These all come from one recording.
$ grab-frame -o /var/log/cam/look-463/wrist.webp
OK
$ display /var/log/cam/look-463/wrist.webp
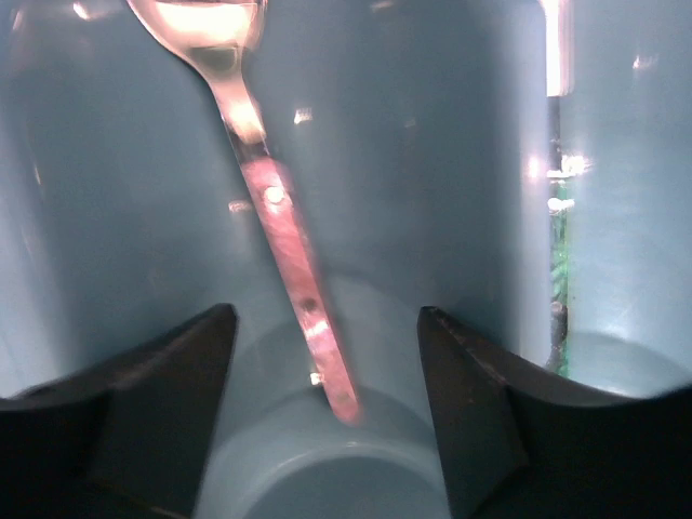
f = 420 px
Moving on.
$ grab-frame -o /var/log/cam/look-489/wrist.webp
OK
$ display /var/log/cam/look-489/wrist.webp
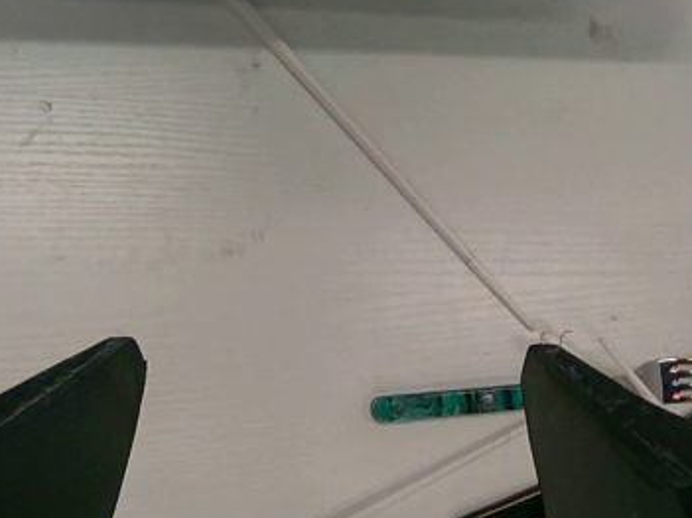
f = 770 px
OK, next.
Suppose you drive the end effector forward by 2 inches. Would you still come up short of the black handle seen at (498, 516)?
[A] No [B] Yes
B

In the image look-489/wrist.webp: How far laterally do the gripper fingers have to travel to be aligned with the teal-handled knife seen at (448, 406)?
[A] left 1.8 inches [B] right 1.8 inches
B

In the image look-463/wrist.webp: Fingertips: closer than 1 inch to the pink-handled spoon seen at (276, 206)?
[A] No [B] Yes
A

